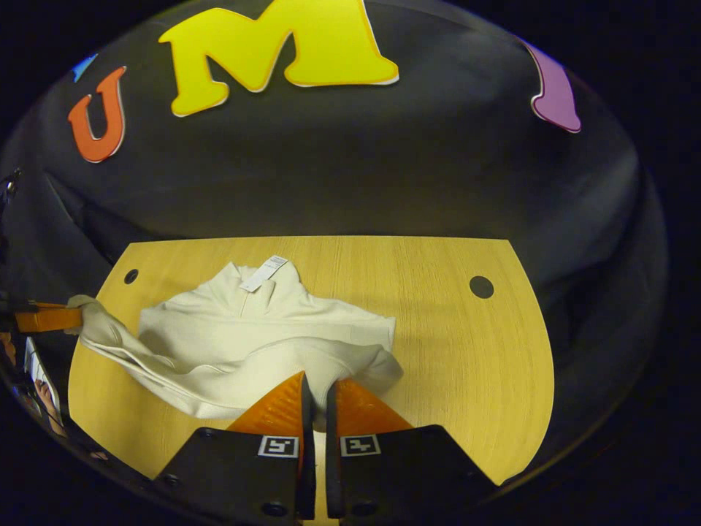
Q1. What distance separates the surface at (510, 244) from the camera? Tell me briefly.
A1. Roughly 50.0 centimeters.

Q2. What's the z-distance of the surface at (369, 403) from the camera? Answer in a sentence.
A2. The surface at (369, 403) sits about 9.8 centimeters away.

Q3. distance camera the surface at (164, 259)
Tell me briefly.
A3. Close to 47.2 centimeters.

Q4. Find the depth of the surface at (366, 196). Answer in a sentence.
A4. It's roughly 41.8 centimeters from the lens.

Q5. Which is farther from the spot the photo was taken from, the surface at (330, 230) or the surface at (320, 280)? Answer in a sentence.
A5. The surface at (330, 230) is the farther one.

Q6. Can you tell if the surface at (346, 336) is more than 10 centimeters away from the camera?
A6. yes

